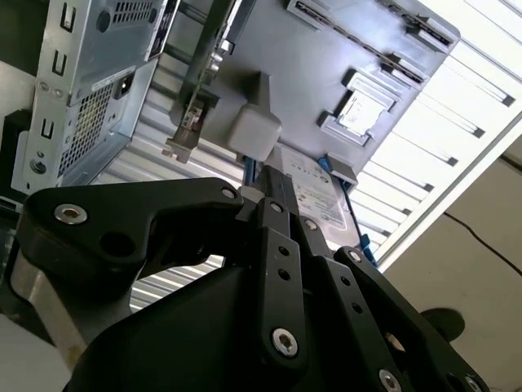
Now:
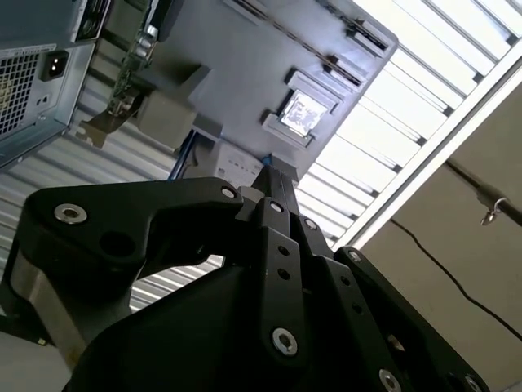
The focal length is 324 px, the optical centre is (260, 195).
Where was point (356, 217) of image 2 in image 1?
[410, 212]
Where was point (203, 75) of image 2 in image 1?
[266, 83]
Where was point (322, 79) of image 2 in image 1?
[380, 78]
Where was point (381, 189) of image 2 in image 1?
[435, 183]
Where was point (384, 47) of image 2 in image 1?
[448, 43]
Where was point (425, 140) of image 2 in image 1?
[482, 132]
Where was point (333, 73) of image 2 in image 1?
[394, 72]
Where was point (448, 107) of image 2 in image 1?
[507, 96]
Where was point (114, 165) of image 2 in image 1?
[173, 173]
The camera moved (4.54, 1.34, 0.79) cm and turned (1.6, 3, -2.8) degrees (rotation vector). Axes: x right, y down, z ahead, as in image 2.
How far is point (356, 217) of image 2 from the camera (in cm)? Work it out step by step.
Match in image 1: (410, 212)
Lens distortion: small
Corrected for the turn = (410, 212) rotated by (-1.6, -3, 2.8) degrees = (389, 227)
Disparity in x = 389 - 356 = 33 px
Pixels from centre = 389 - 260 = 129 px
Depth = (focal length · move right - pixels from centre · move ahead) / disparity = (324 · 4.54 - 129 · 0.79) / 33 = (1470.96 - 101.91) / 33 = 1369.05 / 33 = 41.5 cm
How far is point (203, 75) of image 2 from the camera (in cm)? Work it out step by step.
Match in image 1: (266, 83)
Lens distortion: small
Corrected for the turn = (266, 83) rotated by (-1.6, -3, 2.8) degrees = (254, 93)
Disparity in x = 254 - 203 = 51 px
Pixels from centre = 254 - 260 = -6 px
Depth = (focal length · move right - pixels from centre · move ahead) / disparity = (324 · 4.54 - (-6) · 0.79) / 51 = (1470.96 - (-4.74)) / 51 = 1475.7 / 51 = 28.9 cm
